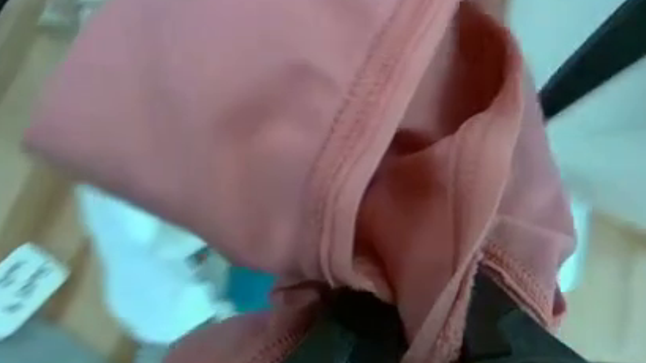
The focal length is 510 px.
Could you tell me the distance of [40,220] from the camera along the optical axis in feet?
1.040

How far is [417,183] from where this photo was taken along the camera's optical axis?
88 millimetres

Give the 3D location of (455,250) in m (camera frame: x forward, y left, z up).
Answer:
(0.080, -0.021, -0.011)

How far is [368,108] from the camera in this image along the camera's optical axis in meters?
0.083

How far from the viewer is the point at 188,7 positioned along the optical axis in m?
0.088

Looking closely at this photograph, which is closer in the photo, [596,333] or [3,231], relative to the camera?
[3,231]

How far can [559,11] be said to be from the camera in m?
0.440

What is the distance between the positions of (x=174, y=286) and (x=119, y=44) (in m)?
0.234

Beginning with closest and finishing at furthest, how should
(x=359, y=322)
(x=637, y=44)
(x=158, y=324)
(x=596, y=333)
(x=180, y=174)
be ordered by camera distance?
(x=359, y=322) < (x=180, y=174) < (x=637, y=44) < (x=158, y=324) < (x=596, y=333)

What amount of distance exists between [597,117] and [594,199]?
152 mm

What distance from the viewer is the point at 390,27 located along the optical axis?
0.084 m

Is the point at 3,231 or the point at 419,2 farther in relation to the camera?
the point at 3,231

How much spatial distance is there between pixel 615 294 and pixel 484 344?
1.843ft

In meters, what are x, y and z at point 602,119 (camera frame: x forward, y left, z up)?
(0.365, -0.204, 0.045)

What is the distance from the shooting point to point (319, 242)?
0.281ft

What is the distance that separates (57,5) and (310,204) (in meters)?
0.328

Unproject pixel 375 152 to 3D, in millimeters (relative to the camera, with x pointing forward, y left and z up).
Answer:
(83, -9, 5)

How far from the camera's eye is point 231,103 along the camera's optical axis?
8.8 centimetres

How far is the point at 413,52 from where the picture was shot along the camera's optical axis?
0.273ft

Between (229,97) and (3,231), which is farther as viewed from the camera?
(3,231)

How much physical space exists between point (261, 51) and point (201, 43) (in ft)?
0.035

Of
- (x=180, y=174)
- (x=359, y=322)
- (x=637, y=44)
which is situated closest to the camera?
(x=359, y=322)

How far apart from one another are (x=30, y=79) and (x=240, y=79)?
297mm
